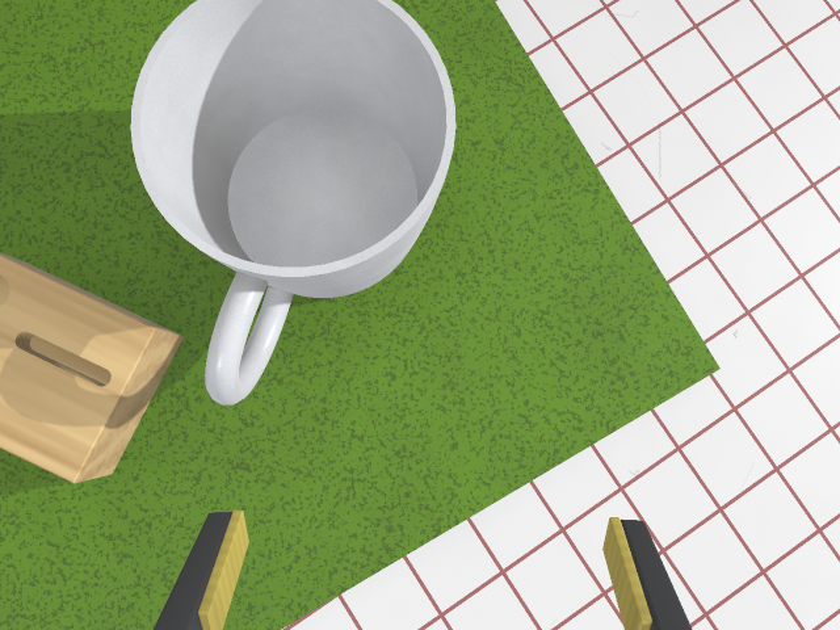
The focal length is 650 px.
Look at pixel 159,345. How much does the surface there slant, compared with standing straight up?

0 deg.

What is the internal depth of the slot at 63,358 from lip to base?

0.9 cm.

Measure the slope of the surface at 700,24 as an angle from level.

0 deg.

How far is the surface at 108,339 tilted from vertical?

90 deg.

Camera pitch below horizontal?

82 deg.

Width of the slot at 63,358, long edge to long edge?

0.6 cm.

